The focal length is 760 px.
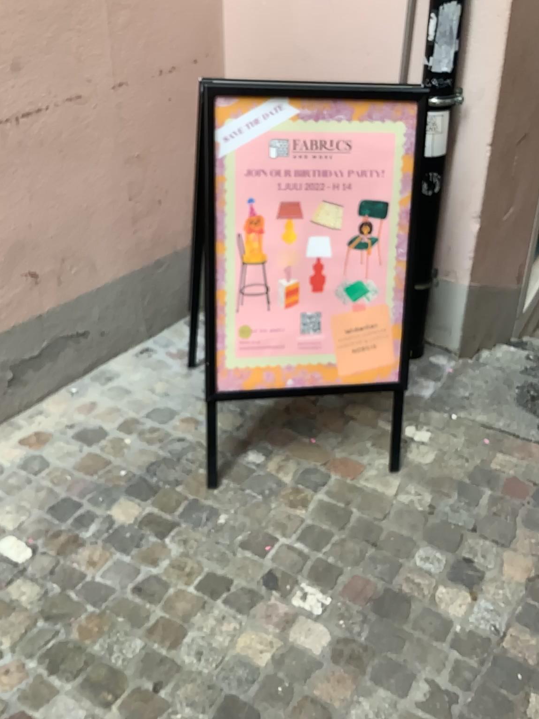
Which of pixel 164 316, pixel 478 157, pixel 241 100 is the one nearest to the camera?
pixel 241 100

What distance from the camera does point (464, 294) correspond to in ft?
10.2

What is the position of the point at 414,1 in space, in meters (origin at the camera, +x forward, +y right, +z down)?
(2.45, 0.47, -1.17)

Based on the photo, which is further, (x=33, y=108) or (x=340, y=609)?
(x=33, y=108)

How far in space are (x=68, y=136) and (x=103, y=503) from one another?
113 cm

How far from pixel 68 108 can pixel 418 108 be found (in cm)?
109

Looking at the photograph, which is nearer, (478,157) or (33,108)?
(33,108)

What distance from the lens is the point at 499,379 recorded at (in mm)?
3000

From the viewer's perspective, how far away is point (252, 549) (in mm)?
2070

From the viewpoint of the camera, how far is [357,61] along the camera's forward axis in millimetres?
2665

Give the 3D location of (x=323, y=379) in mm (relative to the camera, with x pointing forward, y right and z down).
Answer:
(2282, 160, 60)

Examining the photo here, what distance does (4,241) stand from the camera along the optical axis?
2258mm

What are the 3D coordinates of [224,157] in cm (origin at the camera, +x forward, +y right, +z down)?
(207, -12, -55)

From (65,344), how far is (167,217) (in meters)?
0.65

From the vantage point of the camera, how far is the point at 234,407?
99.9 inches

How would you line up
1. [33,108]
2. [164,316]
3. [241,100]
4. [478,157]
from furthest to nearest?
1. [164,316]
2. [478,157]
3. [33,108]
4. [241,100]

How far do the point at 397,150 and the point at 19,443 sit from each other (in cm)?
146

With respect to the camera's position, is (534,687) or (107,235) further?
(107,235)

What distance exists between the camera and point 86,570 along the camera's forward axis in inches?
77.2

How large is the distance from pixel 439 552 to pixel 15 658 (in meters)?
1.12

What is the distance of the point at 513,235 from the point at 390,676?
6.81 feet

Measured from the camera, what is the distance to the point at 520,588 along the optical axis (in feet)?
6.66

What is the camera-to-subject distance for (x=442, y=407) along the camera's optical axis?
278 cm
